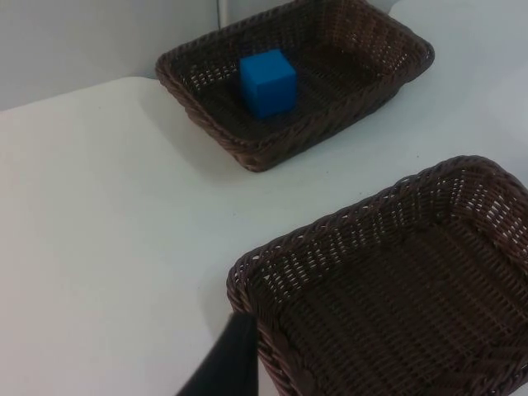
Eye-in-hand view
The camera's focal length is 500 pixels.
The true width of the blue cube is 6.5 cm.
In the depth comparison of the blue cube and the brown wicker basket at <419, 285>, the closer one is the brown wicker basket.
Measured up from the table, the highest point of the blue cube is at 7.1 cm.
